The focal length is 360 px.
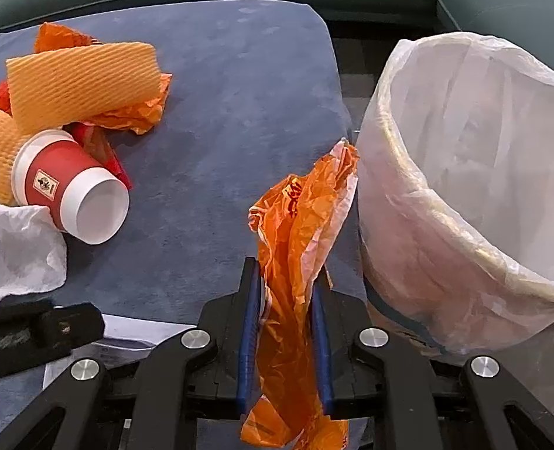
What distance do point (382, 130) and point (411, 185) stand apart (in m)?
0.040

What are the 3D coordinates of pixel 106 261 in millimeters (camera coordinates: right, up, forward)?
(-129, -31, 254)

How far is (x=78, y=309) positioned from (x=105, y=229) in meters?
0.111

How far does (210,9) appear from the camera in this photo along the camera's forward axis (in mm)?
451

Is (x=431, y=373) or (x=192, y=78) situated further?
(x=192, y=78)

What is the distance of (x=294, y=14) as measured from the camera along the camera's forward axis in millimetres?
438

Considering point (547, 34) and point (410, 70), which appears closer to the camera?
point (410, 70)

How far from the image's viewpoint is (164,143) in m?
0.314

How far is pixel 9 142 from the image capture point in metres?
0.233

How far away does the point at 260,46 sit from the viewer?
15.50 inches

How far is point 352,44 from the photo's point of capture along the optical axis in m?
1.123

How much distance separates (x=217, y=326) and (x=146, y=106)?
0.279m

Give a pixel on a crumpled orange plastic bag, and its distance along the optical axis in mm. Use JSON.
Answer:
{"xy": [294, 255], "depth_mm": 112}

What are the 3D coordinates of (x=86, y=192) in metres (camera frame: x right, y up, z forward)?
(-0.123, 0.018, 0.212)

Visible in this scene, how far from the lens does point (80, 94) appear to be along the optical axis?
24.6 centimetres

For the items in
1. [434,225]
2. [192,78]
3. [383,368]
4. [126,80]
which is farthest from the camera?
[192,78]

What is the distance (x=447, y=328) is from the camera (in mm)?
232

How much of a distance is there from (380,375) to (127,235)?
0.239 metres

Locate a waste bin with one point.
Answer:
[505,244]
